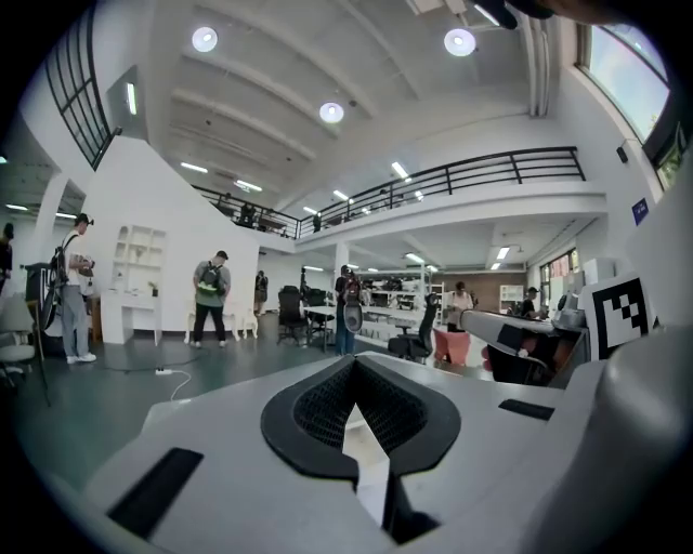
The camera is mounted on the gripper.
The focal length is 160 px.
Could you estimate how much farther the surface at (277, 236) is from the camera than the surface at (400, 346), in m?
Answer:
3.52 metres
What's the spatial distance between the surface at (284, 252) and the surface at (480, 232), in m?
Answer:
6.35 metres
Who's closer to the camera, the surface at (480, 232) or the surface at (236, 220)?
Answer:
the surface at (480, 232)
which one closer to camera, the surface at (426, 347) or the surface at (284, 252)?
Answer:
the surface at (426, 347)
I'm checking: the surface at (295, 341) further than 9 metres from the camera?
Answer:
no
